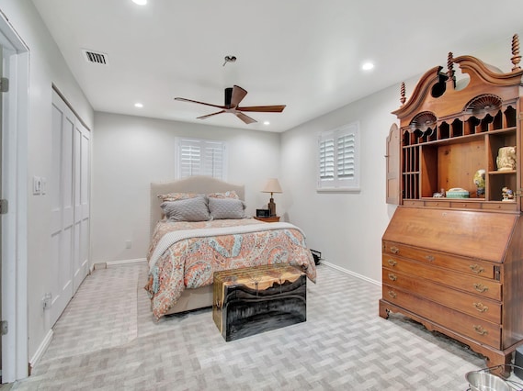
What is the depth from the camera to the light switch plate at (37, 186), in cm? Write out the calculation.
Opposite edges: (37, 176), (37, 195)
Real size parallel to the image plane: about 12.9 cm
Size in pixels = 195 - 176 = 19 px
Focal length: about 270 px
Depth = focal length * real size / size in pixels = 270 * 12.9 / 19 = 183.3 cm
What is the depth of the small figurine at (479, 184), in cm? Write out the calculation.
Opposite edges: (479, 169), (479, 197)
Real size parallel to the image plane: about 23.3 cm
Size in pixels = 197 - 169 = 28 px
Depth = focal length * real size / size in pixels = 270 * 23.3 / 28 = 224.7 cm
